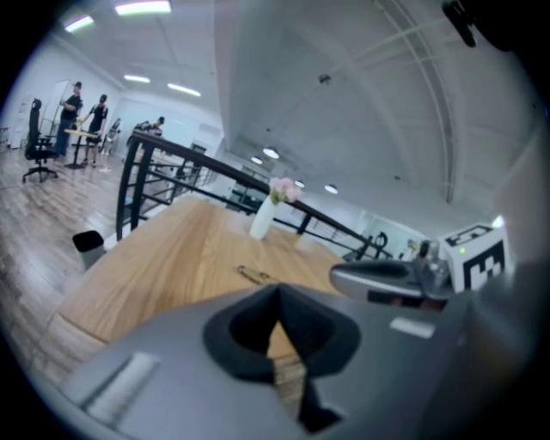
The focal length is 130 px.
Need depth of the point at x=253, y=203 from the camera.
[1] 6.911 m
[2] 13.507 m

[1] 6.911 m

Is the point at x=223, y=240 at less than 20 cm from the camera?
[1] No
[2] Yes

[1] No

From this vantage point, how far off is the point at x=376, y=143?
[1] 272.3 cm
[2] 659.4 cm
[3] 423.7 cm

[1] 272.3 cm

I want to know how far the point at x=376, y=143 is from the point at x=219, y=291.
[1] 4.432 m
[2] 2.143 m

[1] 4.432 m

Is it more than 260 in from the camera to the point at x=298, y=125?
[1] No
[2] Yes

[1] No

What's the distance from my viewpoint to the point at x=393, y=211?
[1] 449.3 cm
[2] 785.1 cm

[1] 449.3 cm

